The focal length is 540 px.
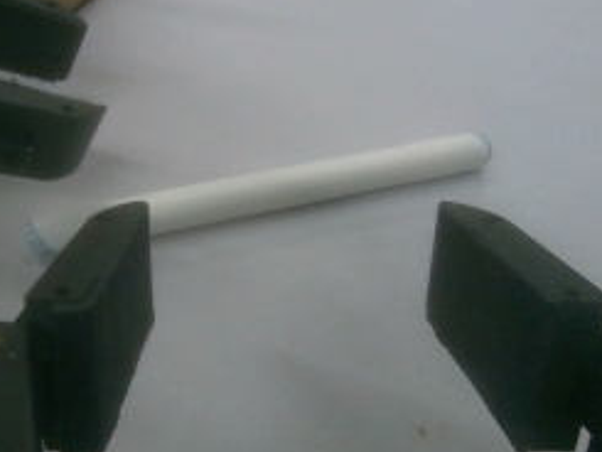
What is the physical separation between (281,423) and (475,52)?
0.564 feet

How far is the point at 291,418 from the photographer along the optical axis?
5.21 inches

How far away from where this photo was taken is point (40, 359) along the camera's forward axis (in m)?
0.064

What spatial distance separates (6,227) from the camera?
161 mm

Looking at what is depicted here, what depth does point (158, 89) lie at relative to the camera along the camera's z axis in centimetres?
20.5

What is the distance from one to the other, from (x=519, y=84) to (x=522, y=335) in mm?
165

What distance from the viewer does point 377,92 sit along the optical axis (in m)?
0.209

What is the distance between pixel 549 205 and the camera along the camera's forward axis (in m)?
0.178

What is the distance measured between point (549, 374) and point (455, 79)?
0.164m

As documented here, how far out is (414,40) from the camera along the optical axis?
9.10 inches

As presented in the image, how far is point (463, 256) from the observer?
0.295 ft

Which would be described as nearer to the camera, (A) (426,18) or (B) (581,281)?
(B) (581,281)

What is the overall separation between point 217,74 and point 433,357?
0.442 feet

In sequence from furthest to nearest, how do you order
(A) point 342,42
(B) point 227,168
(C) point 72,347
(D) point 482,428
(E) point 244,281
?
(A) point 342,42
(B) point 227,168
(E) point 244,281
(D) point 482,428
(C) point 72,347

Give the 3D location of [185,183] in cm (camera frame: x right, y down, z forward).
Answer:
(-3.9, -1.5, 17.6)

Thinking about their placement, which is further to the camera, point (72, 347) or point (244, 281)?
point (244, 281)

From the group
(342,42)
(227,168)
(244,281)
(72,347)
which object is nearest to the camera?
(72,347)

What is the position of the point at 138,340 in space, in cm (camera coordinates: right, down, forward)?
(-2.6, 1.8, 8.3)

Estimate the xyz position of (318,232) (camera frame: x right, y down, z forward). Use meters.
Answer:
(0.005, 0.002, 0.166)

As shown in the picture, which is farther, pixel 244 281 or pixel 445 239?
pixel 244 281

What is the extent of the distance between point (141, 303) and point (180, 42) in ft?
0.558

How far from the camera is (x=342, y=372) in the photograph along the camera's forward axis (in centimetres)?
14.0

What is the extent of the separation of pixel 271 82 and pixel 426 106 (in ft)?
0.197
